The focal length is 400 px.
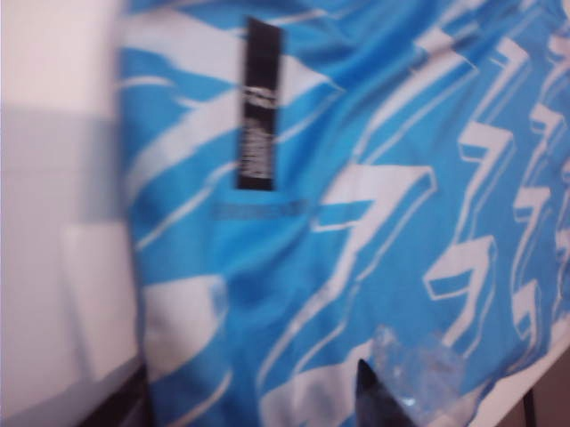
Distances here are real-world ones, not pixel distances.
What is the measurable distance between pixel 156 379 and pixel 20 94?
0.238 feet

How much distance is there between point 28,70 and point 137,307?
5.9 centimetres

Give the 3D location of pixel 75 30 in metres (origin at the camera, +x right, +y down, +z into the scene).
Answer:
(-0.050, -0.042, 0.093)

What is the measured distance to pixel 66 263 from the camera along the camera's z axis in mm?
91

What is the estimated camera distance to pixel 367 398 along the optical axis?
8.3 cm

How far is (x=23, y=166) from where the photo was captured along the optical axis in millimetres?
86

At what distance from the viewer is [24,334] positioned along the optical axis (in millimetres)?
86

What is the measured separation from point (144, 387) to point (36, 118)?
6.3 cm

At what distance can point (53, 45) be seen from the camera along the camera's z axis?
0.295 feet

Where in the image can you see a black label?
(259, 107)

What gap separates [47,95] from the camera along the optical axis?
8.9 cm

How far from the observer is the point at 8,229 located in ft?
0.276

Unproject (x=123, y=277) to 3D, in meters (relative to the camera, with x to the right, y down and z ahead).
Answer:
(-0.042, 0.016, 0.100)

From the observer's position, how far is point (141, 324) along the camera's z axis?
0.338 feet
